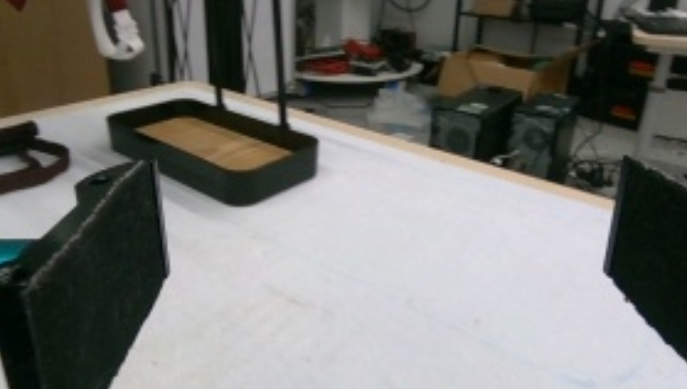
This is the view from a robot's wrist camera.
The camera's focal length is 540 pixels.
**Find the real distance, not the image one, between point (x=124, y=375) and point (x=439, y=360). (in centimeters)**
15.0 centimeters.

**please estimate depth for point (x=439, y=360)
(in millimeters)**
268 millimeters.

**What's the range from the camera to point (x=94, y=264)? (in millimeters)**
72 millimeters.

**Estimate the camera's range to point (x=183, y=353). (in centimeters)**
26.6 centimeters.

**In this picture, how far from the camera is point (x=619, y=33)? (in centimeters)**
243.7 centimeters.

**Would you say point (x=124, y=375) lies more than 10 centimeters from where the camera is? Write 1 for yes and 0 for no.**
1

